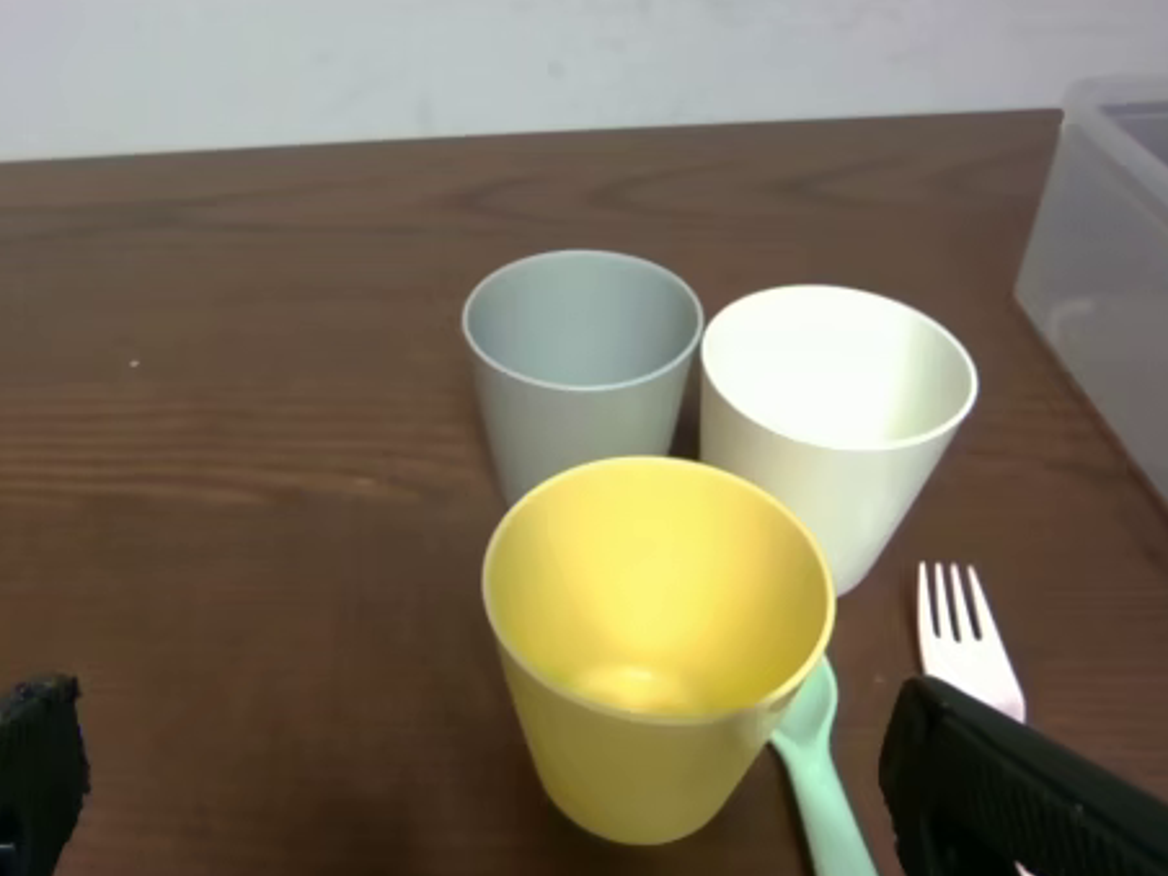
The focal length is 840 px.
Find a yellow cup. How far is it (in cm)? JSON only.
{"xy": [657, 582], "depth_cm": 23.6}
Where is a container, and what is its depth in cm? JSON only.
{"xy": [1156, 264], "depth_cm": 29.6}
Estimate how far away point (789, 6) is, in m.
0.523
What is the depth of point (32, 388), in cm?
39.5
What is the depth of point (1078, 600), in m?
0.272
